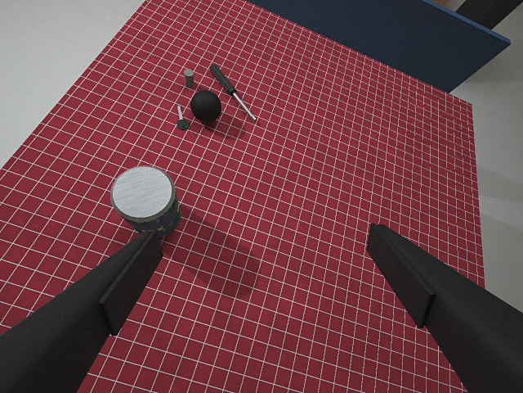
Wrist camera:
aim check on the ball seen at (x=206, y=106), tolerance 50 mm
Answer yes or no. Answer: No.
need to line up on the key seen at (x=181, y=121), how much each way
In mm, please. Roughly is fine. Positive means right and down. Answer: (-150, -4)
By how much, and which way, is the can seen at (x=146, y=200) off to the side of the gripper? In mm, please. Roughly is fine. Positive means right. Answer: -139
